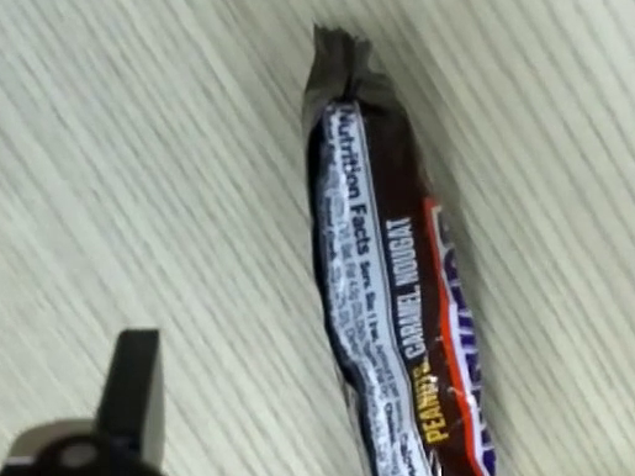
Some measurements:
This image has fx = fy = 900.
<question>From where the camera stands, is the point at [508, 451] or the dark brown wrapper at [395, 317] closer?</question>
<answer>The dark brown wrapper at [395, 317]</answer>
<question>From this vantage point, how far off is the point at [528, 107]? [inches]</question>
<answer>8.3 in</answer>
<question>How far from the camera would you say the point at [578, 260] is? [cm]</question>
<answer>22.2 cm</answer>
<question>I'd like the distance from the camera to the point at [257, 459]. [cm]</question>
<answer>24.1 cm</answer>
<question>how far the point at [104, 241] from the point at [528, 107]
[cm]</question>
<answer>10.7 cm</answer>
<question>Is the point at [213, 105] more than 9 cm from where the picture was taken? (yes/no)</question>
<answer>Yes</answer>
